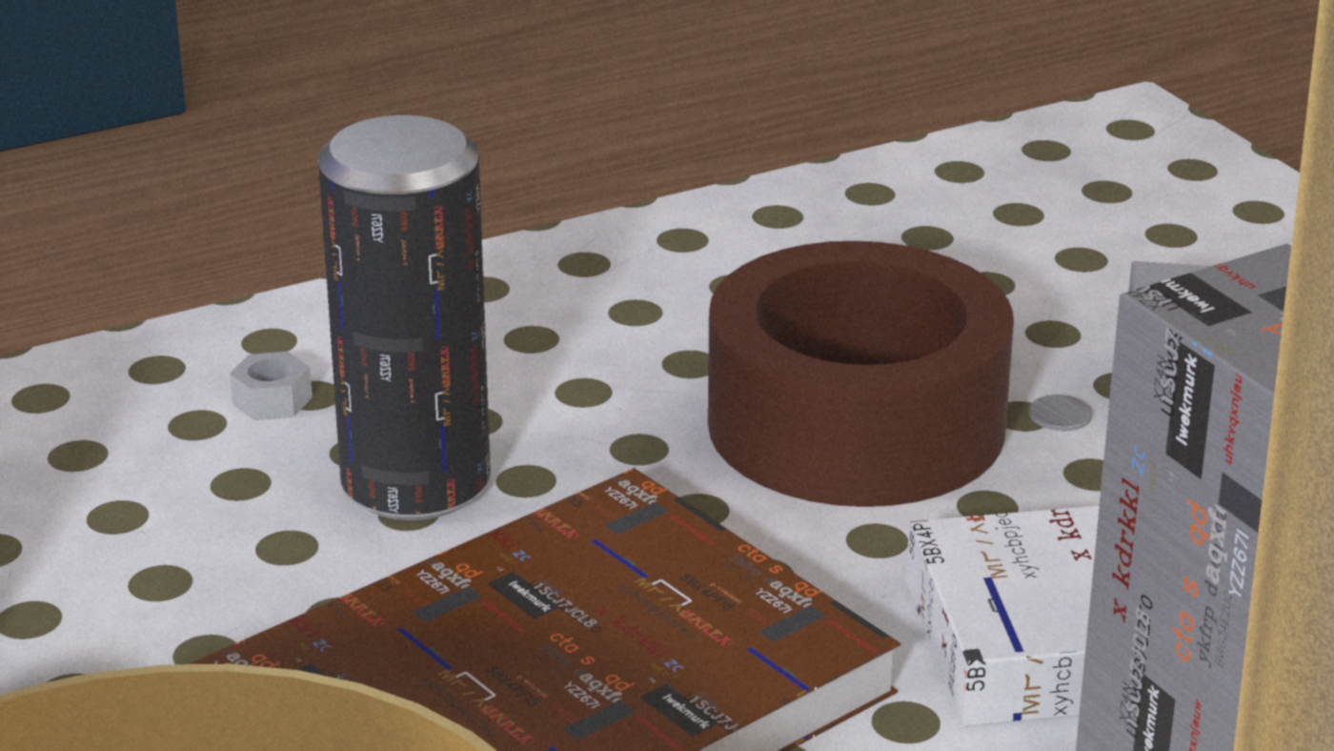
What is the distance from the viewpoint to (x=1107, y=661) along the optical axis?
812 mm

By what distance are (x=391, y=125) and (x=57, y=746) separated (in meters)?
0.296

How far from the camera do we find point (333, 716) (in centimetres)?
69.8

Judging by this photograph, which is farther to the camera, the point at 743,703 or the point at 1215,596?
the point at 743,703

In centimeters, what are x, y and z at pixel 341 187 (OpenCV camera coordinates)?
(-10.6, -6.1, 90.2)

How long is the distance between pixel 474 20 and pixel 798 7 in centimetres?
38.3

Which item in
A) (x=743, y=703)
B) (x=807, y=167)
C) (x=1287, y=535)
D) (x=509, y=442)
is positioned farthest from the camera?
(x=807, y=167)

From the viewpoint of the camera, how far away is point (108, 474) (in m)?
0.991

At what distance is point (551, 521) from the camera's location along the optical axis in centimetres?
93.0

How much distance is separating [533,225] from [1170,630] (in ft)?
6.733

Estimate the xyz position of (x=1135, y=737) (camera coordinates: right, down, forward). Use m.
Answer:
(0.137, 0.106, 0.810)

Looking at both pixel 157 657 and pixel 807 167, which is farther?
pixel 807 167

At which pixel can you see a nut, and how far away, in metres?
(271, 385), 1.017 metres

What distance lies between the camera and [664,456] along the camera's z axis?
1.001 m

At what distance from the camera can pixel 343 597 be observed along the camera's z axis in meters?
0.892

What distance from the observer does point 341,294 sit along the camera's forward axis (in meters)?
0.925

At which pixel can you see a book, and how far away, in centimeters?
(599, 634), 87.4 centimeters

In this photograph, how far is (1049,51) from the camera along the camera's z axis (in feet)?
10.409

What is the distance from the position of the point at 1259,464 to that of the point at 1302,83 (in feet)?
8.082
